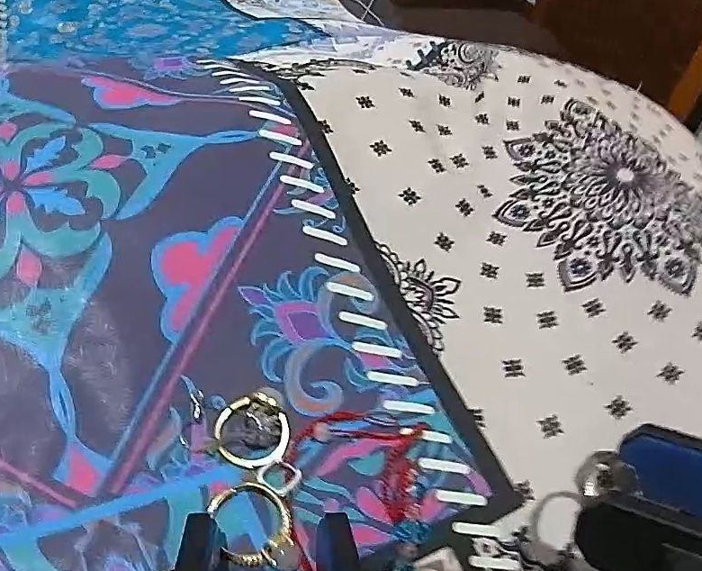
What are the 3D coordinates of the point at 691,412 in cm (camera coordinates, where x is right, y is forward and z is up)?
(10.2, 13.9, -3.1)

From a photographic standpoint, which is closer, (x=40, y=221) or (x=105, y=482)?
(x=105, y=482)

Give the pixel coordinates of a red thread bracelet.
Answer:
(399, 490)

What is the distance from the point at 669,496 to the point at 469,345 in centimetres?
7.9

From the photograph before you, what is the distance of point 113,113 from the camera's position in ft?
0.589

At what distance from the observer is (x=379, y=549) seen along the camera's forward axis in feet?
0.403

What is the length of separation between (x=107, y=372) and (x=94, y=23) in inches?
15.99

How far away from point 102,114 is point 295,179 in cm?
7.4

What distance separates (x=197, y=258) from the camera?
0.510ft

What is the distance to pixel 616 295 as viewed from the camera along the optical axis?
17.2 centimetres

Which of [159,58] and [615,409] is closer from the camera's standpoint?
[615,409]

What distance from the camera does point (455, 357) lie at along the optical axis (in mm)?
168

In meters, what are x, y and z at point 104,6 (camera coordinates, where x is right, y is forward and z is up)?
(-0.209, 0.428, 0.268)

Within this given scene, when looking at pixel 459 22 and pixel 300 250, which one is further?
pixel 459 22

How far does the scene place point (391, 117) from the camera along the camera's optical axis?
21.3 cm

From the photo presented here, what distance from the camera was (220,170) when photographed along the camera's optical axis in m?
0.173

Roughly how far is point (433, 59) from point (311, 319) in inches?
7.58

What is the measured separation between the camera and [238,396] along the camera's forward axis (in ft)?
0.464
